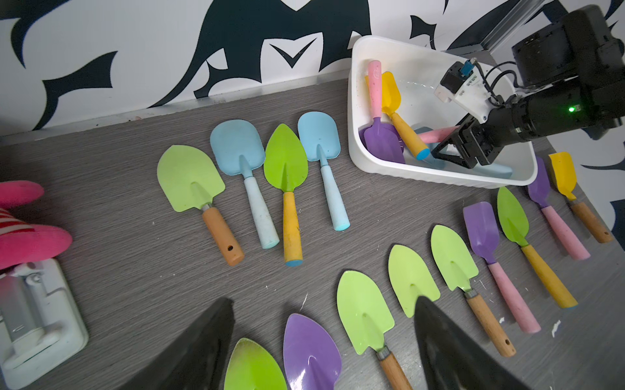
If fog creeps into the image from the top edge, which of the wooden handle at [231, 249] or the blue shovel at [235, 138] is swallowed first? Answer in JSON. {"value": "the blue shovel"}
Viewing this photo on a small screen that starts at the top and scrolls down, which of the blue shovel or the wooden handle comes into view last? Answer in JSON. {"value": "the wooden handle"}
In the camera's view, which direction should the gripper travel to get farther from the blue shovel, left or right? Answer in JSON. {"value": "right"}
